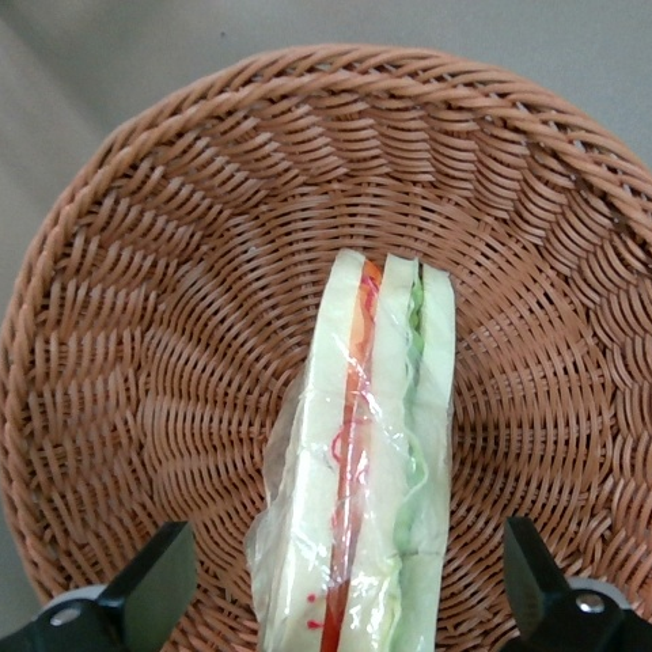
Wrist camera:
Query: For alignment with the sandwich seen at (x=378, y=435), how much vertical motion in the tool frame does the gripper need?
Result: up by 20 mm
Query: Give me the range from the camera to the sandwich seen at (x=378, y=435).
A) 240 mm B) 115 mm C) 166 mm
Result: C)
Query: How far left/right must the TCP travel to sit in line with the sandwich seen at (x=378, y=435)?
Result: right by 10 mm
